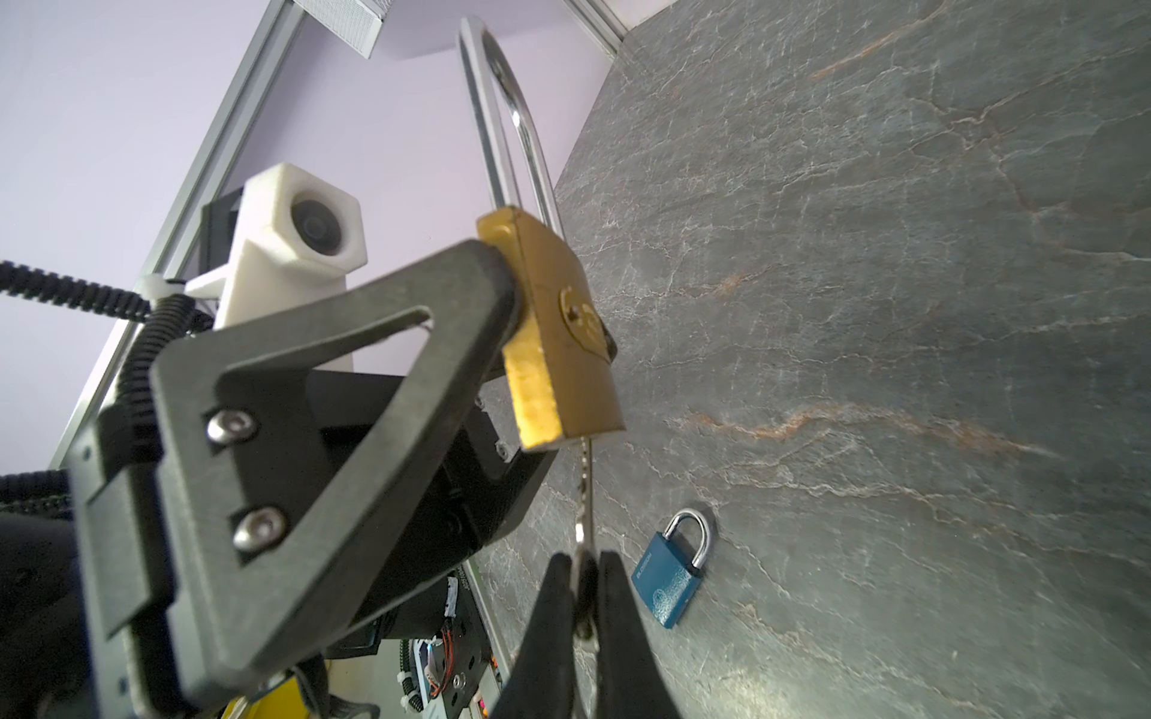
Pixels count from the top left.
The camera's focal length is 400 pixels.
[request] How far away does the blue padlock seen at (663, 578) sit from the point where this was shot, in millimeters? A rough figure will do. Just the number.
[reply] 247
